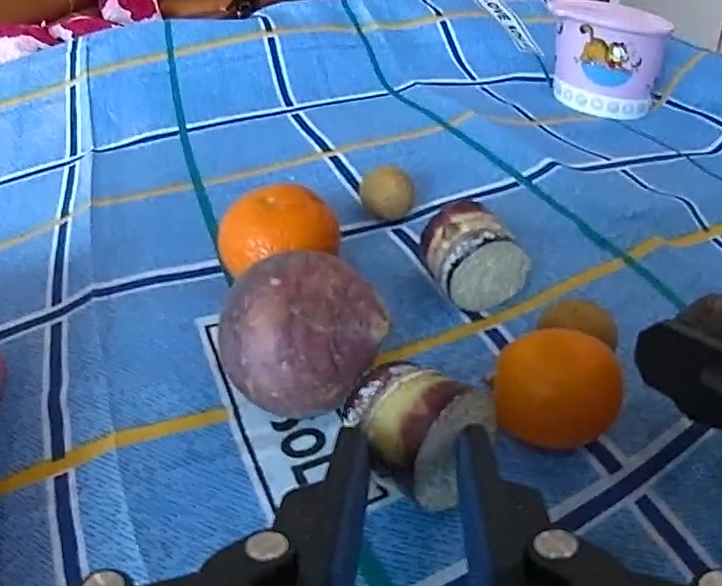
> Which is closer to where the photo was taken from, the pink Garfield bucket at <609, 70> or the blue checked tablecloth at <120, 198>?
The blue checked tablecloth is closer.
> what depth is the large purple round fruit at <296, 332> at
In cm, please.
The camera is 13.8 centimeters from the large purple round fruit at <296, 332>.
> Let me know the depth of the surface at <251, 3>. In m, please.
I'd estimate 3.102 meters.
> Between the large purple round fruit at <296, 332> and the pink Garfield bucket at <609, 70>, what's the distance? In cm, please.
About 34.2 centimeters.
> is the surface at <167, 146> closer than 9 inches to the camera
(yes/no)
No
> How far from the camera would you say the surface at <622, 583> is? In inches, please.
Approximately 2.4 inches.
